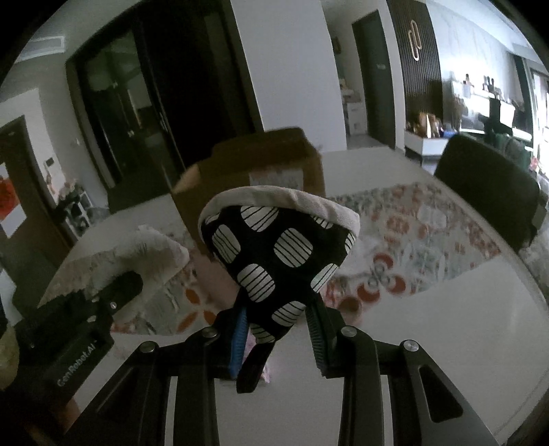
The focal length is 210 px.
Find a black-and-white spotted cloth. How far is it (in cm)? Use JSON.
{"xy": [281, 242], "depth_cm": 9.5}
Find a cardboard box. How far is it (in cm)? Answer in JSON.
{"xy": [281, 157], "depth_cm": 40.4}
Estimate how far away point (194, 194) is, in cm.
29.5
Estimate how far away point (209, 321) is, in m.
0.286
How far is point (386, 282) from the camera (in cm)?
27.4
